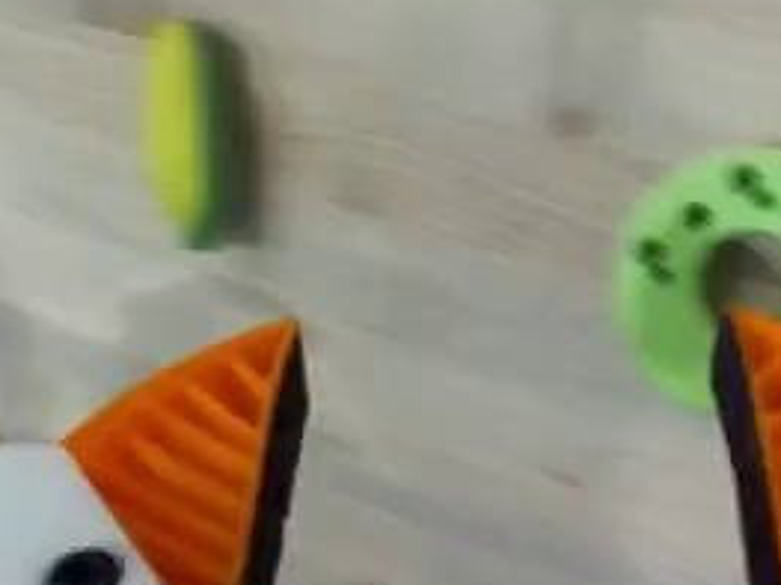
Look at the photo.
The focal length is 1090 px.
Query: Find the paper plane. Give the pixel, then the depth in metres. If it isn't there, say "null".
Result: null
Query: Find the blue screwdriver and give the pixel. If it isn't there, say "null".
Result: null
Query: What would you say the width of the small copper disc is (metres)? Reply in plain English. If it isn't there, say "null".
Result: null
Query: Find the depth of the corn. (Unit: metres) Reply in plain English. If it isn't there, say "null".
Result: It's about 0.422 metres away.
